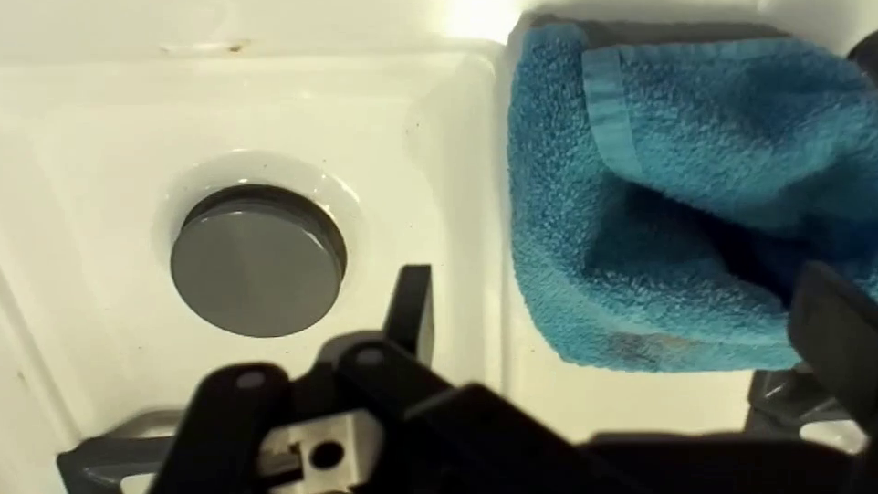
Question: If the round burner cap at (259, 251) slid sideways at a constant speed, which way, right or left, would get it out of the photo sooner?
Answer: left

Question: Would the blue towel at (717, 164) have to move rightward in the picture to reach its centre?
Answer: no

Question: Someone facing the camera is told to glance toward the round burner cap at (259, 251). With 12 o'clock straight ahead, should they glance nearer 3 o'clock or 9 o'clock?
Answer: 3 o'clock

